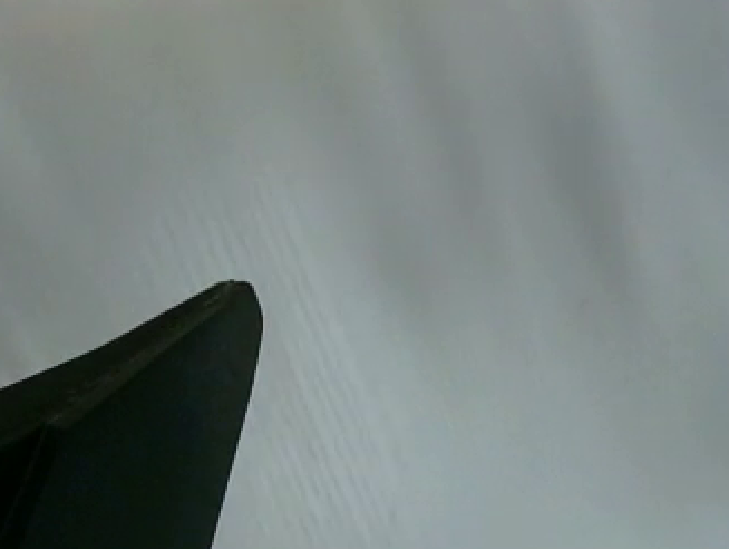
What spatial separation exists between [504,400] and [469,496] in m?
0.04

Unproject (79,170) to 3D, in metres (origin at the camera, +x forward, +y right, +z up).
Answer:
(0.297, -0.092, 0.034)

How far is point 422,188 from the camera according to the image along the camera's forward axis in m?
0.36

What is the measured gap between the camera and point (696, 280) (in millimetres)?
448

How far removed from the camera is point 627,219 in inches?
16.67

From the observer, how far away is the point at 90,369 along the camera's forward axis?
112mm

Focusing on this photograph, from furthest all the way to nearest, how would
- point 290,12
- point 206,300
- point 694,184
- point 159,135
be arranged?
1. point 694,184
2. point 290,12
3. point 159,135
4. point 206,300

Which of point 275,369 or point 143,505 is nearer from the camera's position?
point 143,505

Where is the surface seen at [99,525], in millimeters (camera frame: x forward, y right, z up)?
(104, -29, -27)

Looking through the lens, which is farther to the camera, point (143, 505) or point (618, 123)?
point (618, 123)

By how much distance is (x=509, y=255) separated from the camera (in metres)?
0.38

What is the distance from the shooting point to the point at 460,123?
0.37 m

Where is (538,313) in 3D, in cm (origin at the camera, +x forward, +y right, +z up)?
(39.1, 7.9, -1.8)

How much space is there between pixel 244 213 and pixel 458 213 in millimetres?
95

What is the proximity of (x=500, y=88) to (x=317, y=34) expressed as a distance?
9.2cm

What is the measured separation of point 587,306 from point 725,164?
0.453ft

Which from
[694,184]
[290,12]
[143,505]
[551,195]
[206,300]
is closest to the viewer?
[143,505]

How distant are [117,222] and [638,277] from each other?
0.822ft

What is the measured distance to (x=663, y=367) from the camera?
0.43 metres

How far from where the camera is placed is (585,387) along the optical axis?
40.3cm

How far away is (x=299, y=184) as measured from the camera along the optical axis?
1.101 ft

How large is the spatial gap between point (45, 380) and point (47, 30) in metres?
0.22

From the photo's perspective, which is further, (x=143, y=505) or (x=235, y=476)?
(x=235, y=476)
